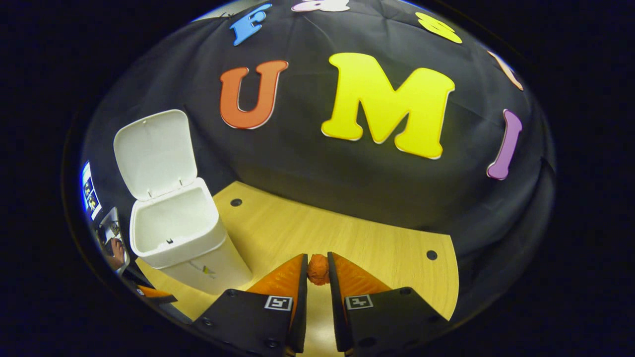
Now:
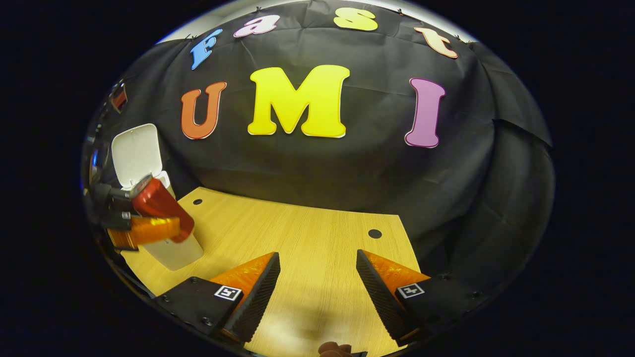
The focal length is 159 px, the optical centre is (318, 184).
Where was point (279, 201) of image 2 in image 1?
[339, 212]
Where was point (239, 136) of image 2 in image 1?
[306, 133]
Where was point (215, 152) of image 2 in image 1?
[267, 148]
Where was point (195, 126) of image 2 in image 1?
[239, 112]
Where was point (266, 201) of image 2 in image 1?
[322, 208]
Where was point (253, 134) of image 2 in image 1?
[327, 135]
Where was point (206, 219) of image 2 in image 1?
[250, 228]
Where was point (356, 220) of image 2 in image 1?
[416, 239]
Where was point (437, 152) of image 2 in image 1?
[500, 182]
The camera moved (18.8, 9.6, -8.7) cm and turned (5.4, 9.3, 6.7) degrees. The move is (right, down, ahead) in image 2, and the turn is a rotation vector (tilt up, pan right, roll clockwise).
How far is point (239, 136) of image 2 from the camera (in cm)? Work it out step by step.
Same point in image 1: (306, 133)
Lens distortion: too large to triangulate
Depth by eye ≈ 55.4 cm
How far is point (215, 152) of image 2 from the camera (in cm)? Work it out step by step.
Same point in image 1: (267, 148)
Lens distortion: too large to triangulate
Depth by eye ≈ 60.2 cm
